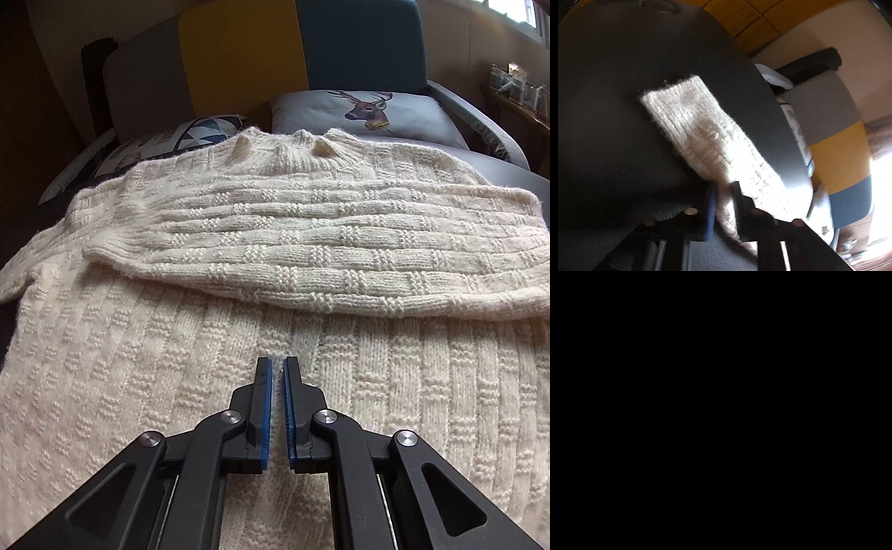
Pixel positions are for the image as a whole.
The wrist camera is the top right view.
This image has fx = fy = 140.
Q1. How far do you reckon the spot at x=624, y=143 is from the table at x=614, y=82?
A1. About 68mm

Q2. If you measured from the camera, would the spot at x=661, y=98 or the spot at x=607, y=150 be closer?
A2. The spot at x=607, y=150

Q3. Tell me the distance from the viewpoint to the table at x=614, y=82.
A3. About 97mm

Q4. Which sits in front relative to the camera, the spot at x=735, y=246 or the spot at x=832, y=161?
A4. The spot at x=735, y=246

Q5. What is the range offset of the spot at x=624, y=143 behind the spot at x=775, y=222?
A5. About 27mm

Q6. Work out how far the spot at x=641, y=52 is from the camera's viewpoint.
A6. About 129mm

